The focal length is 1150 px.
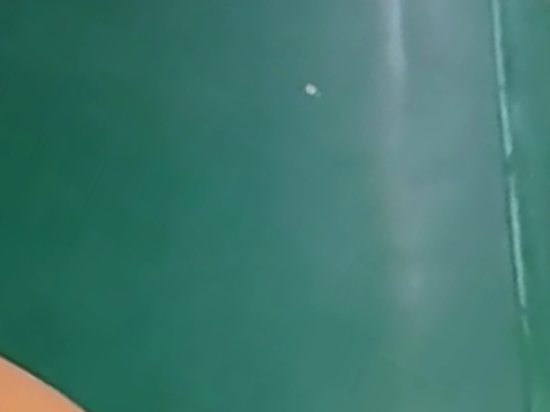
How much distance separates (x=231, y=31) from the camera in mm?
681

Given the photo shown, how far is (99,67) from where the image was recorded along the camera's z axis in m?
0.626

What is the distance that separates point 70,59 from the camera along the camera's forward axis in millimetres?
622

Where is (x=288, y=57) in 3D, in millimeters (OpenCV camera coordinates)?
(7, -84, 666)

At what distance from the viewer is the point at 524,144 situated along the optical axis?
2.161 ft

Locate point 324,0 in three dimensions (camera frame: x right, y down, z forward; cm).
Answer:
(2.9, -12.5, 72.2)

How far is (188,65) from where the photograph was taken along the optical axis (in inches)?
25.37

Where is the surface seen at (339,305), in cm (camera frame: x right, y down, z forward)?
(2.9, 4.6, 53.3)

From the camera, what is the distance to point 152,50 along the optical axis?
0.650 m

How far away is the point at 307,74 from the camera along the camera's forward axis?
654 mm

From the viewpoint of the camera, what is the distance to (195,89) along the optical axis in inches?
24.68

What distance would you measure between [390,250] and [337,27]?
0.614ft

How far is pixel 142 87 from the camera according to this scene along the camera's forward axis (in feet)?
2.030
